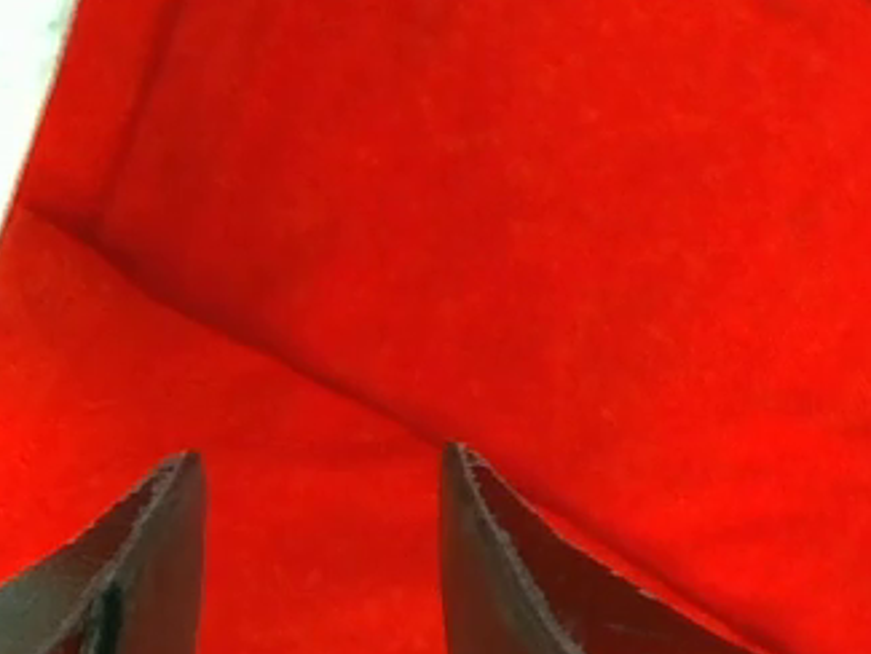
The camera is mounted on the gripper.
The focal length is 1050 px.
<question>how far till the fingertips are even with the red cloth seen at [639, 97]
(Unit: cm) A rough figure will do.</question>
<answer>8</answer>
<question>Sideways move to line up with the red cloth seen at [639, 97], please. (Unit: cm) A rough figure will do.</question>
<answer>right: 6</answer>
